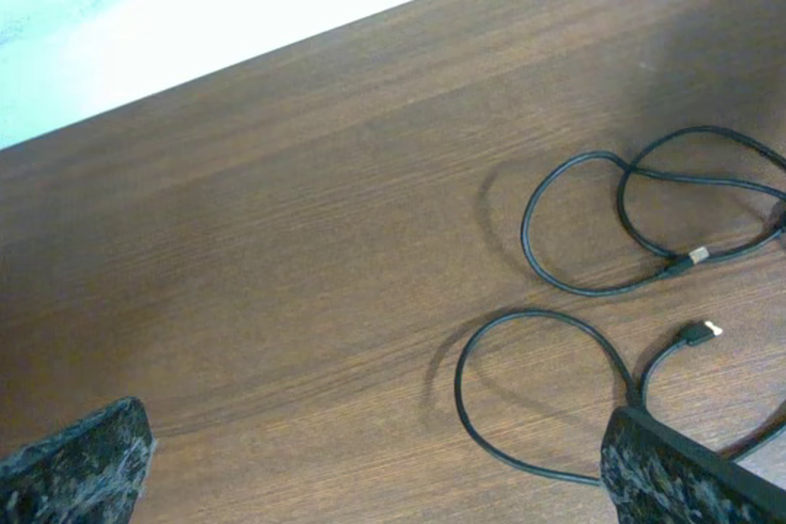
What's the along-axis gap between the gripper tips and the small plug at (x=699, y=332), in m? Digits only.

0.240

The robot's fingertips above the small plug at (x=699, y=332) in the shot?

no

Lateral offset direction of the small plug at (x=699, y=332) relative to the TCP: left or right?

right

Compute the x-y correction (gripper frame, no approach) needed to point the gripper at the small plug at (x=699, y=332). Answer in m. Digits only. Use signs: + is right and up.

(0.250, -0.142)

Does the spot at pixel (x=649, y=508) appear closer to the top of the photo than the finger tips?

no

